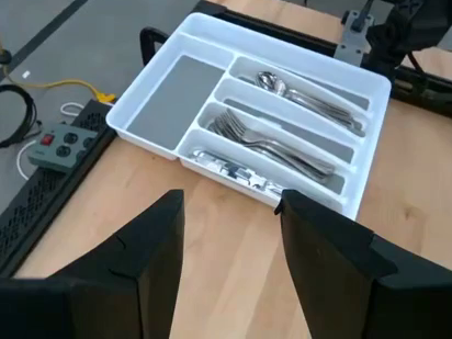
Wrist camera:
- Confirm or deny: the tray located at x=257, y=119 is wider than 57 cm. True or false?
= False.
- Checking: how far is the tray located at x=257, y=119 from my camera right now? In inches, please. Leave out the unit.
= 22.0
